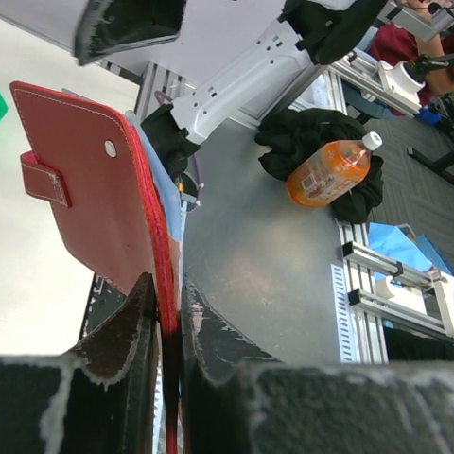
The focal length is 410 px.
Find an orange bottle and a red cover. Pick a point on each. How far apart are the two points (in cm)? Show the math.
Orange bottle: at (335, 169), depth ≈ 78.0 cm
Red cover: at (87, 175), depth ≈ 17.3 cm
Difference in the image plane ≈ 35.8 cm
Depth difference = 78.0 - 17.3 = 60.7 cm
Total distance = √(difference in the image plane² + depth difference²) = √(35.8² + 60.7²) = 70.5 cm
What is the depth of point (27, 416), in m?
0.03
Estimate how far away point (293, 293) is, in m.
0.75
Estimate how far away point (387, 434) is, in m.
0.03
